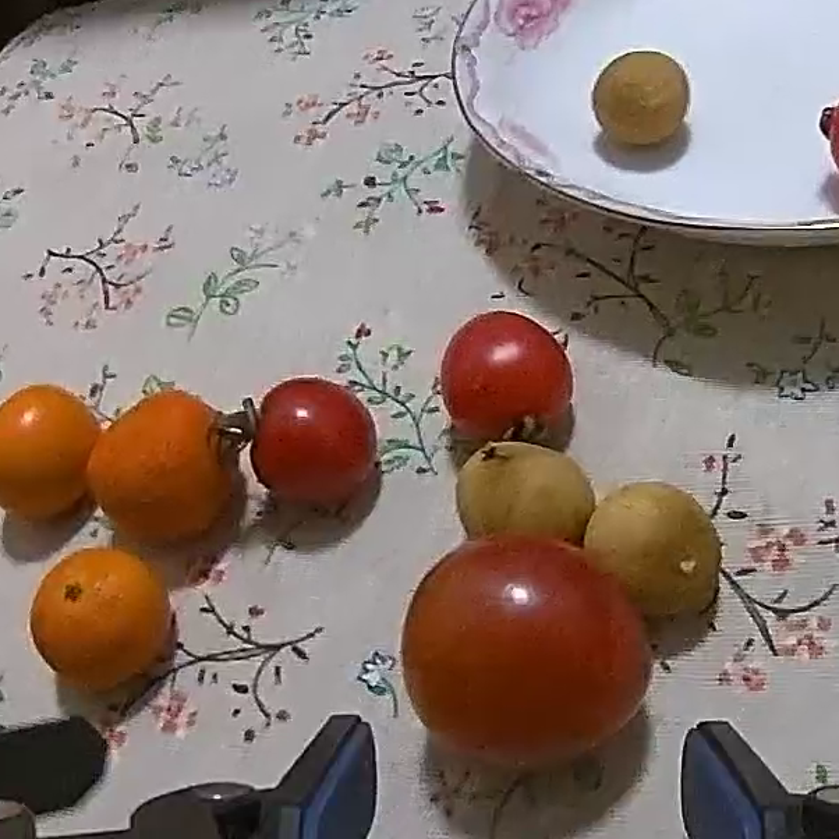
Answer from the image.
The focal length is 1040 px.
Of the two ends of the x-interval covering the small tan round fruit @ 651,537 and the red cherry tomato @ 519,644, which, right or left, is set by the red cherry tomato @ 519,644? left
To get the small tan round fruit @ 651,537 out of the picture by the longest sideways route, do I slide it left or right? left
